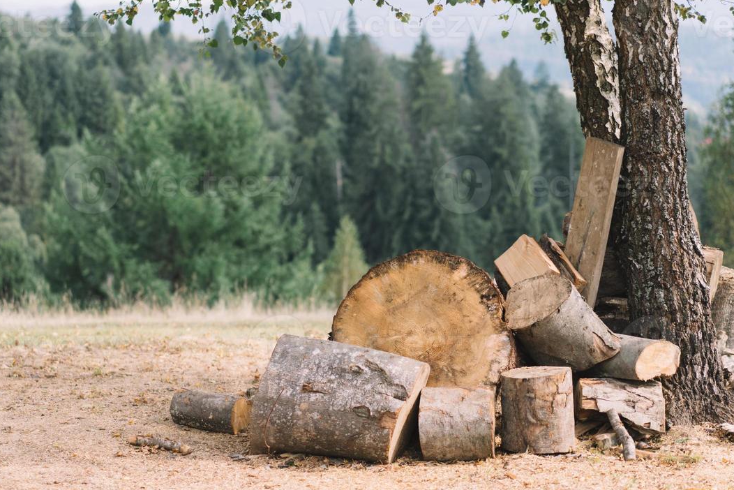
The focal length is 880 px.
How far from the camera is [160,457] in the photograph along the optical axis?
576 centimetres

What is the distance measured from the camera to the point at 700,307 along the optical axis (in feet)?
20.5

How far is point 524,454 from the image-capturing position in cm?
559

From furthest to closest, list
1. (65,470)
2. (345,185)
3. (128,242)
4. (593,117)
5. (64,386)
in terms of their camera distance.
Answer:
(345,185), (128,242), (64,386), (593,117), (65,470)

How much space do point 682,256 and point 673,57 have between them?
138cm

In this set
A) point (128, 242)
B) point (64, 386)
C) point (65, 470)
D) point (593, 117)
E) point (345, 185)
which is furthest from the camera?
point (345, 185)

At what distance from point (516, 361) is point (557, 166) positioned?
68.7 meters

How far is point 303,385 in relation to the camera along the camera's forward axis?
223 inches

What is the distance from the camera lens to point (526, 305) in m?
5.91

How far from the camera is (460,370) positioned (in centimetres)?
601

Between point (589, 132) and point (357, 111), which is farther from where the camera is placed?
point (357, 111)

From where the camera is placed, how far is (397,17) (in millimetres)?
7288

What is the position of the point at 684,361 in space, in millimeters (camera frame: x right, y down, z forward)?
(2168, 797, 6198)

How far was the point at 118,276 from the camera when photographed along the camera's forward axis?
3206 cm

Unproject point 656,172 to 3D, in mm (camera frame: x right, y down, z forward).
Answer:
(1978, -502, 6132)

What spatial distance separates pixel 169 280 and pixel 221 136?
5.66 m

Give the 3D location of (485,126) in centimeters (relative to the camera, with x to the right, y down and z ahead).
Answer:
(913, -911, 6805)

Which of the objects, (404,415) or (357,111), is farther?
(357,111)

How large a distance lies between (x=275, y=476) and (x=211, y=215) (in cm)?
2576

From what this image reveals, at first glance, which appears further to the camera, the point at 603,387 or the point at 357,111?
the point at 357,111

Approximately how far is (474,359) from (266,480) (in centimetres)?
164

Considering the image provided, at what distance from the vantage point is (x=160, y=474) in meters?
5.32

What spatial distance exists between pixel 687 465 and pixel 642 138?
218 centimetres
